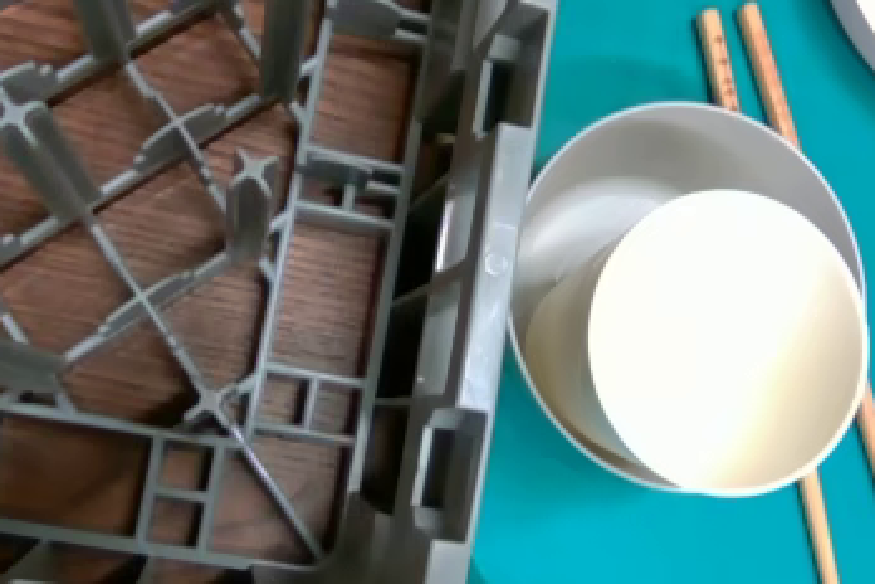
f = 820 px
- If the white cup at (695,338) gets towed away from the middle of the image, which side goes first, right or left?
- Right.
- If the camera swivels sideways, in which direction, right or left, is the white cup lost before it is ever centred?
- Left.
